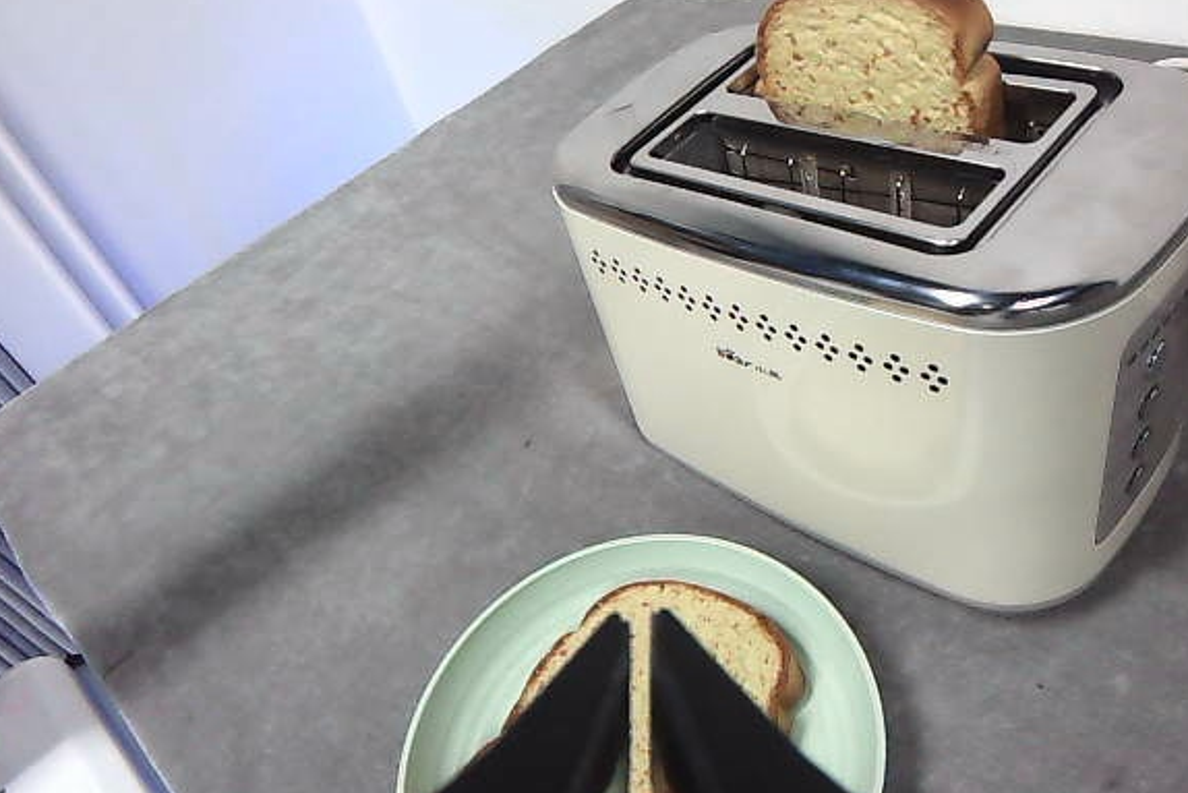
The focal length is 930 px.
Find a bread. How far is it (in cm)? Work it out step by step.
Position in the image: (870, 46)
Edges: (756, 49), (984, 49)
Size in pixels = 984 - 756 = 228 px
Actual size ≈ 9.7 cm
Distance = focal length * actual size / size in pixels = 930 * 9.7 / 228 = 39.6 cm
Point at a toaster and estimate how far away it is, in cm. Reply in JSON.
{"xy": [919, 346], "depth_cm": 30.4}
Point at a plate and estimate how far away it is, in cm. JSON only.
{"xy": [474, 688], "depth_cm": 43.8}
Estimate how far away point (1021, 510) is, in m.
0.339
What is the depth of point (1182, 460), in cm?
43.7
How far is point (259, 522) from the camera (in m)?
0.561
